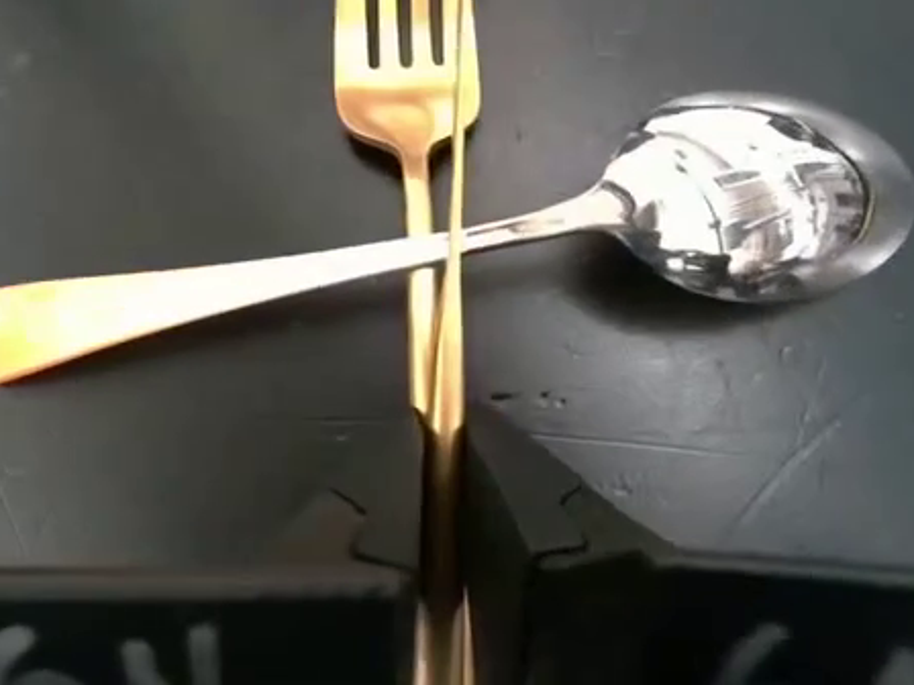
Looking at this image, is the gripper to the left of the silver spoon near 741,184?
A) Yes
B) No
A
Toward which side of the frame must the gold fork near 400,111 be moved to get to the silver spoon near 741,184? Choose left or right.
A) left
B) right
B
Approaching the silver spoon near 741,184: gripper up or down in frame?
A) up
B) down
A
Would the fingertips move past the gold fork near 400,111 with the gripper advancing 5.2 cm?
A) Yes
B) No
A
